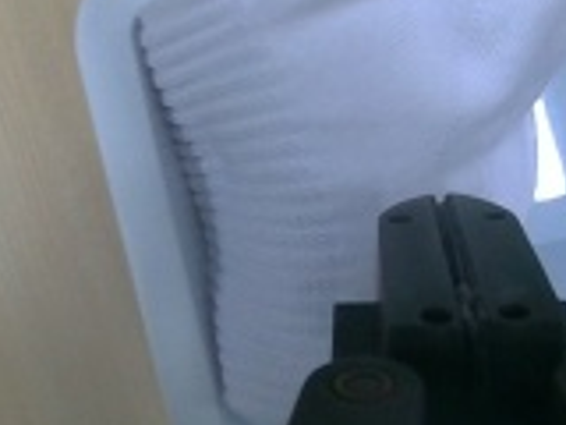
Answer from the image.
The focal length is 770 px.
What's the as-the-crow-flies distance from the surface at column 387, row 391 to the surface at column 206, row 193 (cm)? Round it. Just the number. 6
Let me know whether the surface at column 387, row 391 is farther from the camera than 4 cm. yes
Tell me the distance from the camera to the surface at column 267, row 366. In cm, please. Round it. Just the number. 12
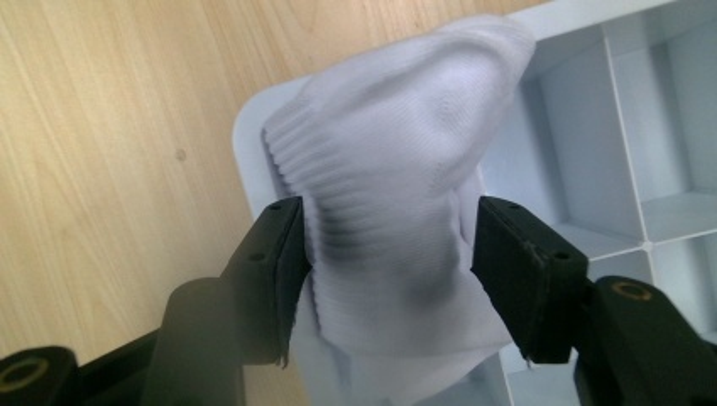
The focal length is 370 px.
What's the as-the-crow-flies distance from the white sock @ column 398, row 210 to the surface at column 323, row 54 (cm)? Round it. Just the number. 12
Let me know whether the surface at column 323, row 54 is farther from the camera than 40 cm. no
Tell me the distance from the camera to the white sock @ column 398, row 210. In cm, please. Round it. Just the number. 9
